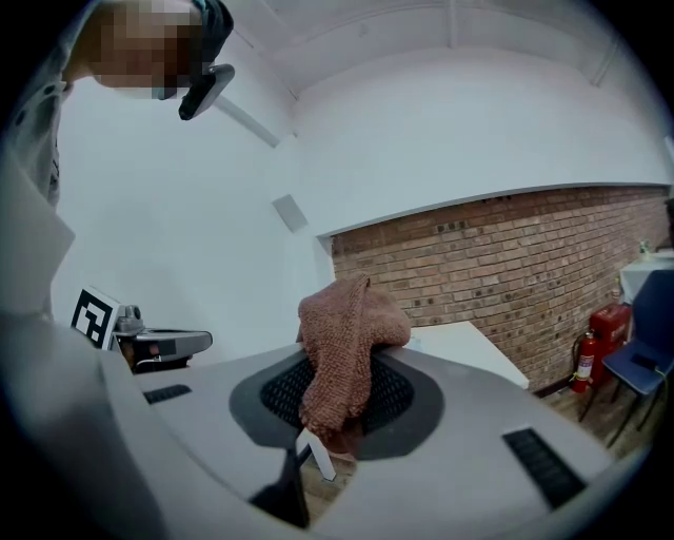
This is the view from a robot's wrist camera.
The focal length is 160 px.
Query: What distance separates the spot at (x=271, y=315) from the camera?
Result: Close to 82.1 centimetres.
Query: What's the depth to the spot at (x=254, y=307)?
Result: Estimated at 74.7 centimetres.
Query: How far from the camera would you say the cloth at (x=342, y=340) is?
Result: The cloth at (x=342, y=340) sits about 7.4 centimetres away.
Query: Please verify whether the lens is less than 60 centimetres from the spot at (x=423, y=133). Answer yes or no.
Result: No
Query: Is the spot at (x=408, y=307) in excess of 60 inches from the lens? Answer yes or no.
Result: No
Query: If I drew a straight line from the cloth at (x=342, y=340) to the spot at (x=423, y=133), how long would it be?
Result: 126.7 centimetres or so.
